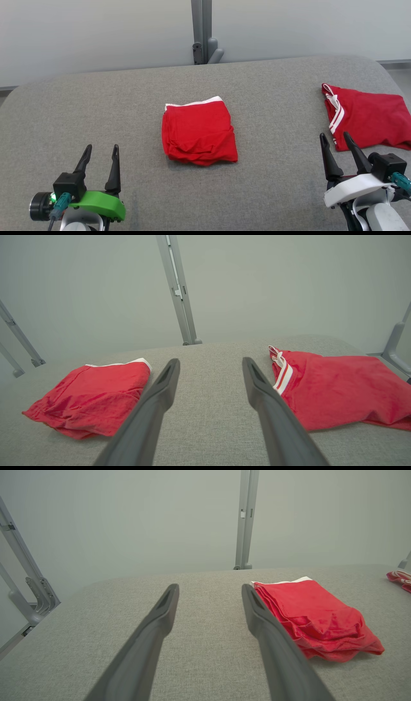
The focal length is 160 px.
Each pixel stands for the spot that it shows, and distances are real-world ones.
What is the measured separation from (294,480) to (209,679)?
2.511 ft

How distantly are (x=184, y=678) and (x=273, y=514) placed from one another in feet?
2.343

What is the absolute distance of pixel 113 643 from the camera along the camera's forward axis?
0.844ft

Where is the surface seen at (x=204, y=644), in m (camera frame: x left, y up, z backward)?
(0.003, -0.104, -0.247)

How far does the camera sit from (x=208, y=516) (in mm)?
664

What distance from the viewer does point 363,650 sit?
0.202 metres

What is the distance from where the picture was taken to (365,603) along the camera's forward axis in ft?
1.038

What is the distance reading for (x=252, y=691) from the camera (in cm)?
19.3

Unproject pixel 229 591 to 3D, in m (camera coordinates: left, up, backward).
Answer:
(-0.057, -0.027, -0.372)

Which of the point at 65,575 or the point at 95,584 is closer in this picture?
the point at 95,584

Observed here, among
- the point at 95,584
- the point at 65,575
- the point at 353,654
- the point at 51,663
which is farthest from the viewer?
the point at 65,575

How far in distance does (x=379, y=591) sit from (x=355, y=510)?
0.552 m

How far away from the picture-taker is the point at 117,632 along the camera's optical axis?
27.7 cm

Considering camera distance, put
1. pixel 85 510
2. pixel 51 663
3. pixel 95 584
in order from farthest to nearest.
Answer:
pixel 85 510
pixel 95 584
pixel 51 663

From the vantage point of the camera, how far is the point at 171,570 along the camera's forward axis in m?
0.779

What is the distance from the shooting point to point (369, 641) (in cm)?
19.1

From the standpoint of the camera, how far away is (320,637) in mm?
196

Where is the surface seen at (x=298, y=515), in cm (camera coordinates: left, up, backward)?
(-41.4, 29.0, -69.2)

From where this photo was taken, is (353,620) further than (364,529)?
No

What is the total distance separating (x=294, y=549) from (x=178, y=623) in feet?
2.396

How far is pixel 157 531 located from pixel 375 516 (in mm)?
1035

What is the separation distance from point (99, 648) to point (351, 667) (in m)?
0.382

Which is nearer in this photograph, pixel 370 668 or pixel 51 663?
pixel 370 668
